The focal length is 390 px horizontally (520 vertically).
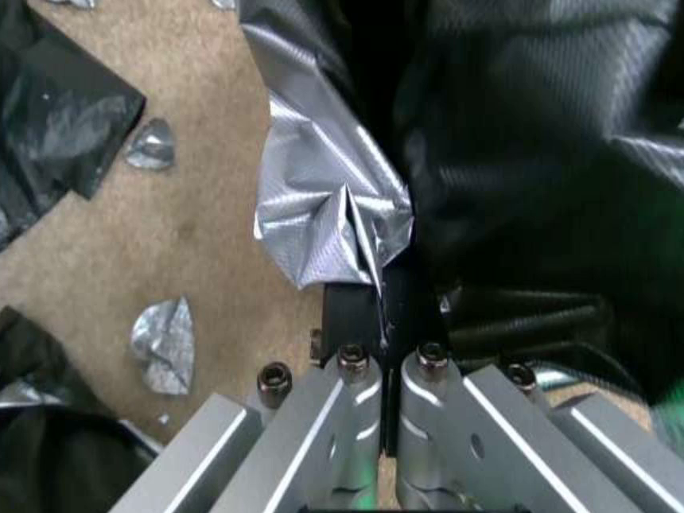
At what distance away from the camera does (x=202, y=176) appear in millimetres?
355

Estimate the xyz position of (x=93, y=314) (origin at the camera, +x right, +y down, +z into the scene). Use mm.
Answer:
(-203, 36, 311)

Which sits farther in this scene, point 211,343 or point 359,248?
point 211,343

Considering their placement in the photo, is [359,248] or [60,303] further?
[60,303]

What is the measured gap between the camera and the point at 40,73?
33.2cm

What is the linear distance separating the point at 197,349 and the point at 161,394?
0.119 feet

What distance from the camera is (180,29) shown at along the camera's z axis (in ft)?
1.300

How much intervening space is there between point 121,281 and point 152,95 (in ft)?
0.473

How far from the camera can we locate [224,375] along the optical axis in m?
0.311

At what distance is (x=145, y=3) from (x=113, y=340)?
0.269 metres

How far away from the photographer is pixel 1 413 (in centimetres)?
23.2

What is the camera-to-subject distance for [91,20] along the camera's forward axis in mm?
388

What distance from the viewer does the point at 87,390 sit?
283 mm

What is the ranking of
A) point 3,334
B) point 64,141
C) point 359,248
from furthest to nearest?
point 64,141 → point 3,334 → point 359,248

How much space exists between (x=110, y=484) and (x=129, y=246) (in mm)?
151

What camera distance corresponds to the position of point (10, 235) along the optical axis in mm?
316

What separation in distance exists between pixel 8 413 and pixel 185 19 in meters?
0.311

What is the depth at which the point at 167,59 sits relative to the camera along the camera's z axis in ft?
1.265

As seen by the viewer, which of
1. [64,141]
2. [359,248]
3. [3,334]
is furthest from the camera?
[64,141]

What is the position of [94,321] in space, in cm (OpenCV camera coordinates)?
(-20.1, 4.0, 31.0)

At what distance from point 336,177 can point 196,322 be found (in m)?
0.227

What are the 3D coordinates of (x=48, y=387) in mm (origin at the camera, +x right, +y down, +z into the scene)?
(-197, 66, 255)
